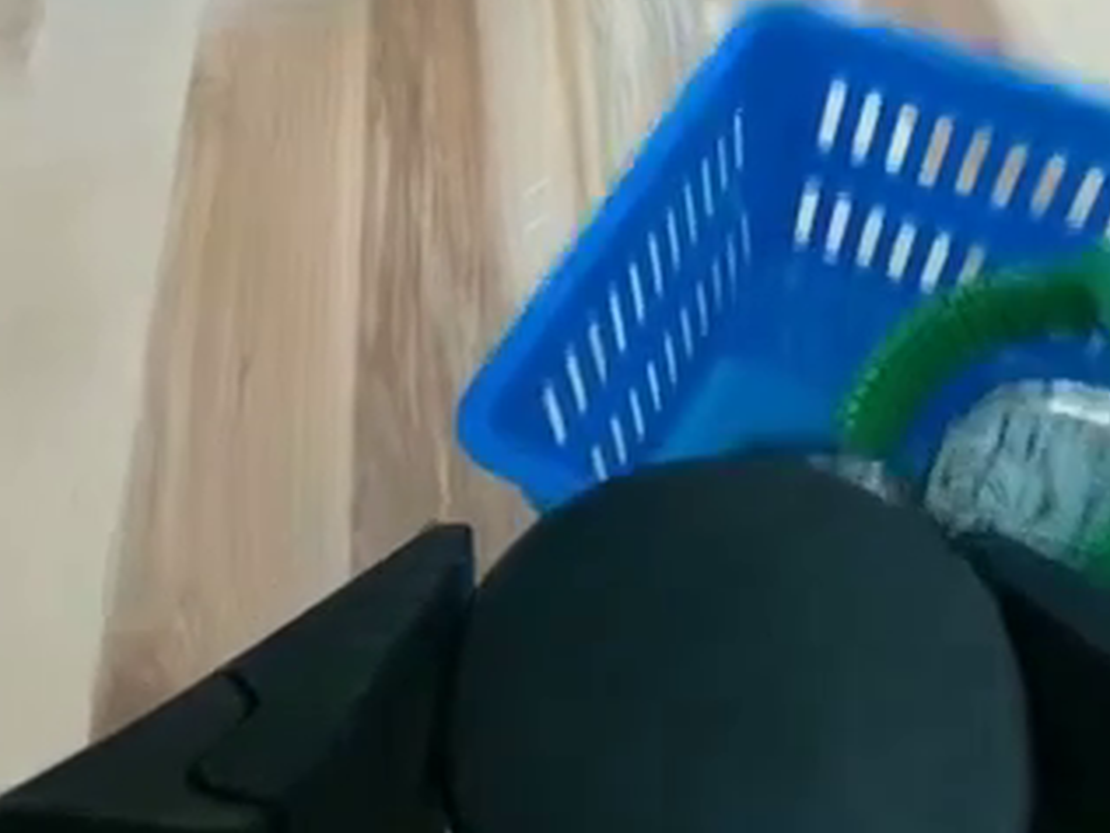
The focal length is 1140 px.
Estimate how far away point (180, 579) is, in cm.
20.6
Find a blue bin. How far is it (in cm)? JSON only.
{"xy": [873, 166], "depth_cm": 22.2}
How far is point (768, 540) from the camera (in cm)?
9.3
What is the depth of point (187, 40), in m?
0.293
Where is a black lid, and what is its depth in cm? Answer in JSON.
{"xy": [740, 775], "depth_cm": 8.5}
